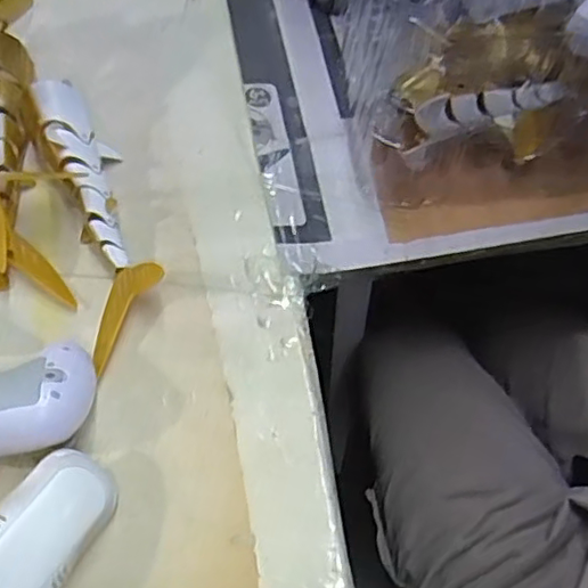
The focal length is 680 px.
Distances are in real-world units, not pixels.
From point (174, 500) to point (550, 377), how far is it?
1.314 feet

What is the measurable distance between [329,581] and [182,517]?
0.301 ft

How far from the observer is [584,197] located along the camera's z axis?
1.624 feet

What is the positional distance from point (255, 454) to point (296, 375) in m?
0.056

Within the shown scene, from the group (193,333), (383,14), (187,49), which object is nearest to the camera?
(193,333)

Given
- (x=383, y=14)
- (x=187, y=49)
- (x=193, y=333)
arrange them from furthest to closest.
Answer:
(x=187, y=49)
(x=383, y=14)
(x=193, y=333)

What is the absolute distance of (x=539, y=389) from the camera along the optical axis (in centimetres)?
63.5

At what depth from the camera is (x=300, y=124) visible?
53.1 cm

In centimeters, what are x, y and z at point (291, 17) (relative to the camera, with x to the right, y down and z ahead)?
(-0.3, -22.1, 59.3)

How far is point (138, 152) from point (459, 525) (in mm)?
386

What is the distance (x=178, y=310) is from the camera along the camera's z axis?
44.4 cm

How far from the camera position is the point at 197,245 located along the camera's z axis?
472 mm

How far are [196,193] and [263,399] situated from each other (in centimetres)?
16.5

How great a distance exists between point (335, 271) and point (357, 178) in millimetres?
79

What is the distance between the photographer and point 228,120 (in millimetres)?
528

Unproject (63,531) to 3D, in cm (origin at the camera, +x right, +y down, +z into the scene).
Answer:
(-12.4, 12.7, 34.7)

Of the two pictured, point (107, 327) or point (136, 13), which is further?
point (136, 13)

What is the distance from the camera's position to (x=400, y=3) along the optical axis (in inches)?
19.35

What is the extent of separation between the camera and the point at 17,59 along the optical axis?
0.528 metres

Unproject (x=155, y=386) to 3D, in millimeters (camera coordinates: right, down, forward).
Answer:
(-87, 59, 421)

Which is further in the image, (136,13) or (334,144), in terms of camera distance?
(136,13)

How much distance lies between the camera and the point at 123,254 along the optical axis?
1.493ft

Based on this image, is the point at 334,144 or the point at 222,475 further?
the point at 334,144
